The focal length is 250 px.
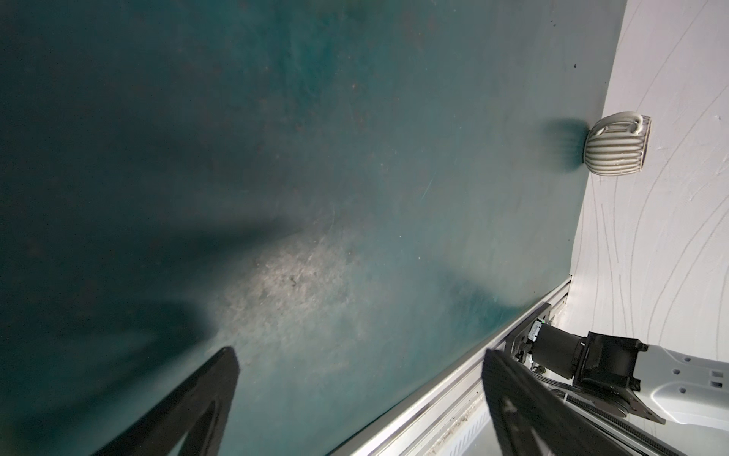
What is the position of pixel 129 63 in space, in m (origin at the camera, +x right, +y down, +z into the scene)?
(-0.067, -0.043, 0.074)

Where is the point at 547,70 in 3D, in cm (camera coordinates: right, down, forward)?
(20.5, -15.6, 28.2)

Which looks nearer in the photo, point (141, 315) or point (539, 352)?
point (141, 315)

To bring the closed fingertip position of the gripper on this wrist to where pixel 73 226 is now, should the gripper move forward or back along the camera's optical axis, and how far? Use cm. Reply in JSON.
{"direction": "back", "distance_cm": 2.3}

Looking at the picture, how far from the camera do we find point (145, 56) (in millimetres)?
76

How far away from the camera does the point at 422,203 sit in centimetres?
17.8

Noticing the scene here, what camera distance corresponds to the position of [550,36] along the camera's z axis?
0.272 m

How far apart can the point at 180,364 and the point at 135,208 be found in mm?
58

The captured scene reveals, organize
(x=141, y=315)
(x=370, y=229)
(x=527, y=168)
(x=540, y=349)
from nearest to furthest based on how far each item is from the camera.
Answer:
(x=141, y=315), (x=370, y=229), (x=527, y=168), (x=540, y=349)

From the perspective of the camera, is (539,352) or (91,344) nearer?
(91,344)

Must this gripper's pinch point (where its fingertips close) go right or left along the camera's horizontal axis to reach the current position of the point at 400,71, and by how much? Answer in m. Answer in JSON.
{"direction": "right", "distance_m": 0.021}

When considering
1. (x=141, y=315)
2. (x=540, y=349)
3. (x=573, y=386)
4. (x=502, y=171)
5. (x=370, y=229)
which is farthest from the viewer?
(x=540, y=349)

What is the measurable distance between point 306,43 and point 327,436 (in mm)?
201

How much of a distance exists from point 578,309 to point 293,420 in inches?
29.61

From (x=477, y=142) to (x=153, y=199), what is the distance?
21.6 centimetres

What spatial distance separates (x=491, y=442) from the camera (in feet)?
1.338

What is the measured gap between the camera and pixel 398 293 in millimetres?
180

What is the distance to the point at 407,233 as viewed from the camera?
0.173 metres

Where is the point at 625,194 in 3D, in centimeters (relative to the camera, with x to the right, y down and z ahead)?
(56.0, -5.4, 54.1)

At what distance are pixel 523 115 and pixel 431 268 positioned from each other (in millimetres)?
187

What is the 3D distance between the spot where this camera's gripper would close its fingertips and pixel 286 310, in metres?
0.047

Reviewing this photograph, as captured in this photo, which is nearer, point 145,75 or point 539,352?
point 145,75

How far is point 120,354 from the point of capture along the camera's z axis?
8.5 cm

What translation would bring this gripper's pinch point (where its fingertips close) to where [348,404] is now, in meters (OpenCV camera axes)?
(-0.009, 0.061, 0.072)

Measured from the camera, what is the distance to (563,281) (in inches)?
22.24

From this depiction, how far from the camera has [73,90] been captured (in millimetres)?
68

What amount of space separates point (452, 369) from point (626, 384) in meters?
0.250
